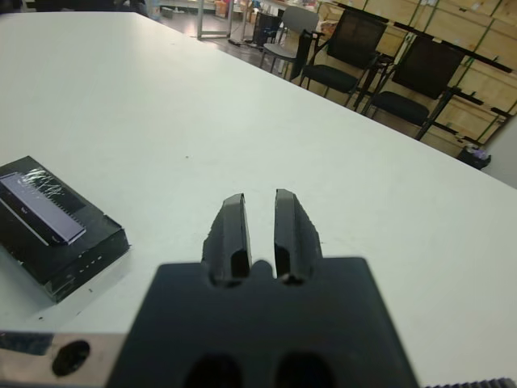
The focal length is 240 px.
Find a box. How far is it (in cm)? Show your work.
Location: (60, 238)
Edge pixels: (13, 258), (78, 194)
Span in pixels = √((78 − 13)² + (258 − 194)²) = 91 px
Real span ≈ 5.9 cm
Depth = focal length × real span / span in pixels = 240 × 5.9 / 91 = 15.6 cm
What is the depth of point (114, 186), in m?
0.226
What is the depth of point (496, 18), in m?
1.656
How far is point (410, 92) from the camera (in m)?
2.161
